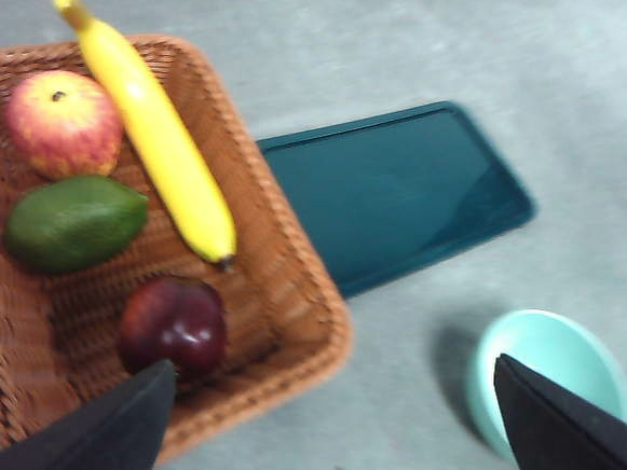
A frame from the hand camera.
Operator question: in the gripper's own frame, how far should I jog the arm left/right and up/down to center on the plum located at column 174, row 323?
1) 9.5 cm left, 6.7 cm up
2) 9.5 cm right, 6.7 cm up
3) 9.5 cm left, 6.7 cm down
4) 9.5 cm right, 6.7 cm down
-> 3) 9.5 cm left, 6.7 cm down
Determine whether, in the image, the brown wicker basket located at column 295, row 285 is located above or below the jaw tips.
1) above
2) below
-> 1) above
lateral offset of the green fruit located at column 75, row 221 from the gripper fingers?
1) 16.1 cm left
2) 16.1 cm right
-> 1) 16.1 cm left
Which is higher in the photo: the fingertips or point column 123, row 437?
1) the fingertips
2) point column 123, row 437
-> 1) the fingertips
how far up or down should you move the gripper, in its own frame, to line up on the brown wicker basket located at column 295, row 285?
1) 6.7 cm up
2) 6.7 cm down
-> 2) 6.7 cm down
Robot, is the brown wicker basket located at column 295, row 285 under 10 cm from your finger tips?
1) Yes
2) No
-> 2) No
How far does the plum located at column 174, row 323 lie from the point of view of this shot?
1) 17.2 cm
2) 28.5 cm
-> 2) 28.5 cm
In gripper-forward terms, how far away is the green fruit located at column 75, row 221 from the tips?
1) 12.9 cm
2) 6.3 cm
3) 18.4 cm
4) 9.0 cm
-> 3) 18.4 cm
